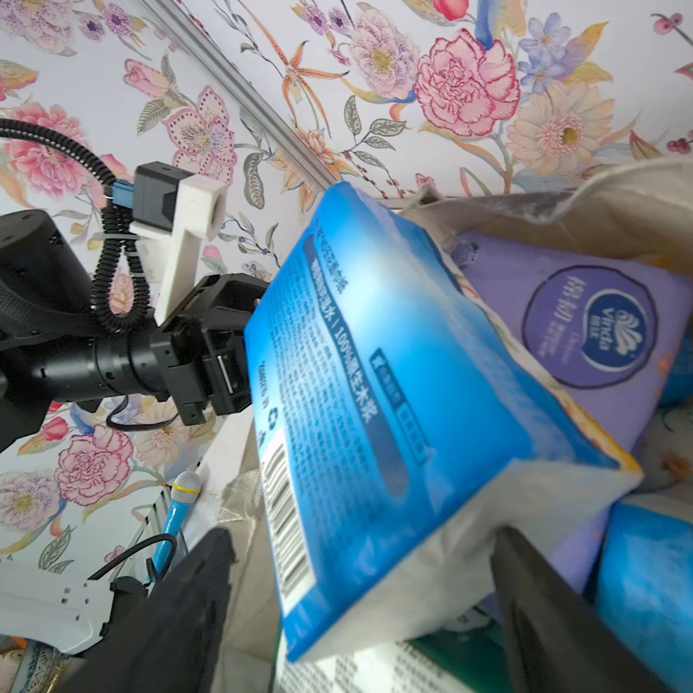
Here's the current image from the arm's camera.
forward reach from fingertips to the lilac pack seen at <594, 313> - 66 mm
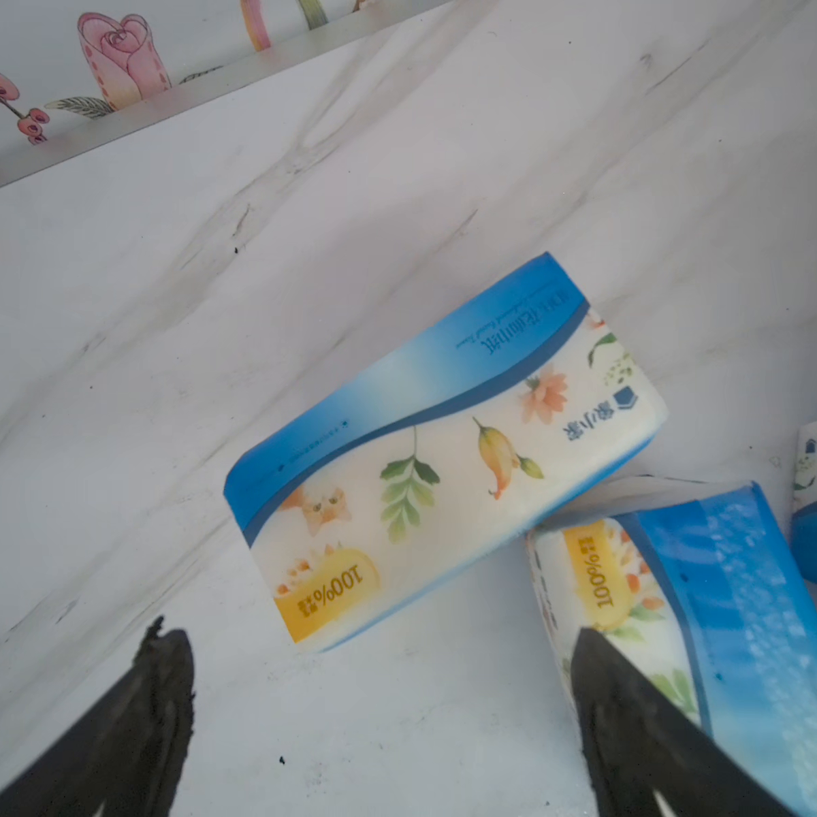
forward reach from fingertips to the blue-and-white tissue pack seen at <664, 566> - 33 mm
